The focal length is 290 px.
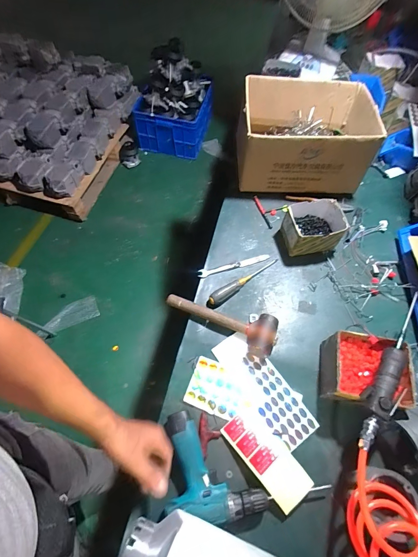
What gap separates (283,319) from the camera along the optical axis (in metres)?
0.75

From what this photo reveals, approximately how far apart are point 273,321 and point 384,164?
0.77 metres

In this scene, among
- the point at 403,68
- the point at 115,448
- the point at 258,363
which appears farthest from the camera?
the point at 403,68

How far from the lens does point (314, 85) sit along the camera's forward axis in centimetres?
93.4

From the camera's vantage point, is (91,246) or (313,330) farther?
(91,246)

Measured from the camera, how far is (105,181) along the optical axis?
1933mm

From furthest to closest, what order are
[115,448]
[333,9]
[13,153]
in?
[13,153] → [333,9] → [115,448]

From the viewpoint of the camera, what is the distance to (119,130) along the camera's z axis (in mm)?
1941

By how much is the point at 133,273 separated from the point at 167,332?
0.39 metres

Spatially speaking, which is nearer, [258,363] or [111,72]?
[258,363]

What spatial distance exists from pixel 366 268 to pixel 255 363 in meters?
0.43

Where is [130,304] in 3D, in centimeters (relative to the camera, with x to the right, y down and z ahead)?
(-40.1, 13.3, 151.1)

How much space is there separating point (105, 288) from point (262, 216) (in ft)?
3.26

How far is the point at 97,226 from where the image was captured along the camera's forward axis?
1744 mm

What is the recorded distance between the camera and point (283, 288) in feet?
2.60

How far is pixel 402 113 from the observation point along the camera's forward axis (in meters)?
1.05

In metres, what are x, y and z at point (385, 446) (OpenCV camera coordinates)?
(0.367, 0.349, 0.611)

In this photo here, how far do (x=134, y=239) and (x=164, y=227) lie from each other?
0.637ft

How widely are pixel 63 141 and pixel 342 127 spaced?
151.5 centimetres

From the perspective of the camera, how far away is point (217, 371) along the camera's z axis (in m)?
0.68

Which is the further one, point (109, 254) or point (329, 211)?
point (109, 254)

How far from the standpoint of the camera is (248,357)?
0.69m

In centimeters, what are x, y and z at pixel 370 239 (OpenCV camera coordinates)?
(48.0, -11.7, 87.6)
